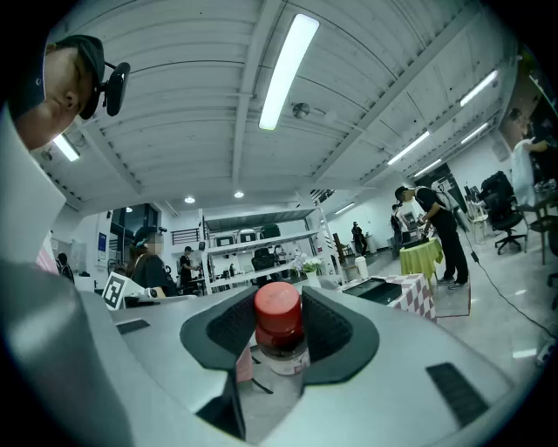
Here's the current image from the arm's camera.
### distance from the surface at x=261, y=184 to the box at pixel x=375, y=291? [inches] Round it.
107 in

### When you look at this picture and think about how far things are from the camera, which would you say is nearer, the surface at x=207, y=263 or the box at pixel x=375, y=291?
the box at pixel x=375, y=291

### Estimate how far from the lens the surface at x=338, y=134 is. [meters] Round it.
2.06 m

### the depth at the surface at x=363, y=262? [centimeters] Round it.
101 cm

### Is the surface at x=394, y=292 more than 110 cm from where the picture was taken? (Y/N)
N

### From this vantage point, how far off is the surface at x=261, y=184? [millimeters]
2830 mm

